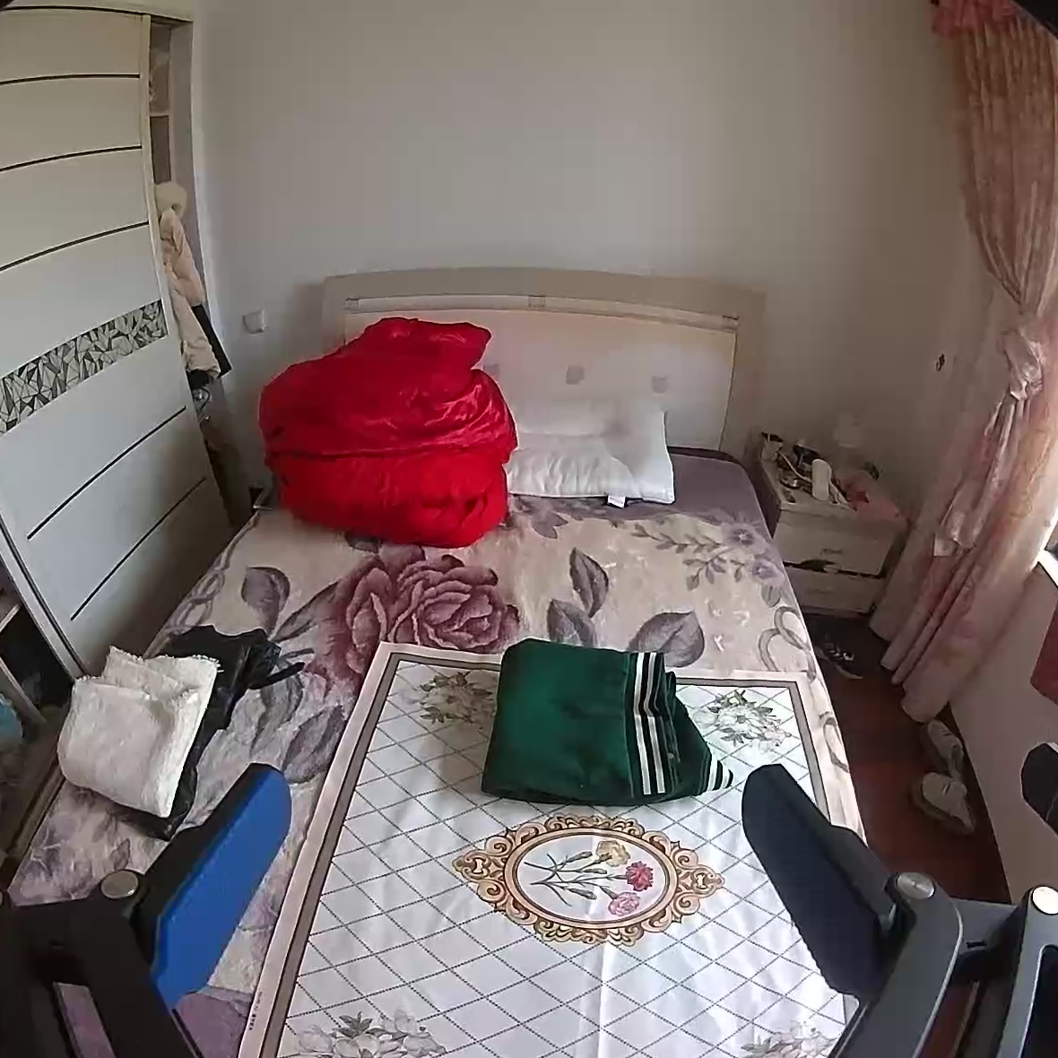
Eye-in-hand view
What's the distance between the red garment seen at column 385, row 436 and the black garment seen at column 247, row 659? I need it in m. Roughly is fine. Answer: Best guess: 0.64 metres.
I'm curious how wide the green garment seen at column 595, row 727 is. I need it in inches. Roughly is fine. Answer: Around 15 inches across.
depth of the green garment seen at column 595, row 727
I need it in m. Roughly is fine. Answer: About 0.97 metres.
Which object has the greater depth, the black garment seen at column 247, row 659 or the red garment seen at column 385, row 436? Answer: The red garment is more distant.
